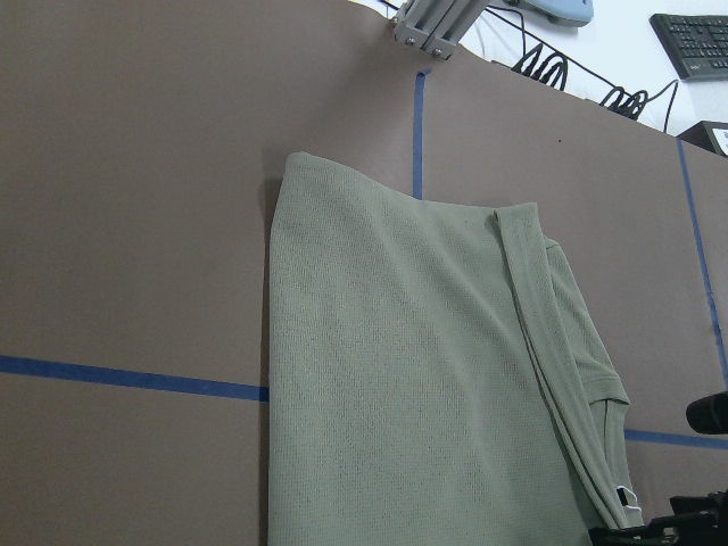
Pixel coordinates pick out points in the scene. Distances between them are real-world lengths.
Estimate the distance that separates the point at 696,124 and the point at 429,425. Looks like 76.5 centimeters.
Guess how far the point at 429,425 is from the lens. About 41.7 centimeters from the camera.
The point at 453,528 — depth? 39.5 centimeters from the camera.
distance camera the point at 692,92 Depth: 98.1 centimeters.
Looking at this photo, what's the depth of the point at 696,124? 86.8 centimeters, roughly.
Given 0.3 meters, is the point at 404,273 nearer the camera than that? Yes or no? no
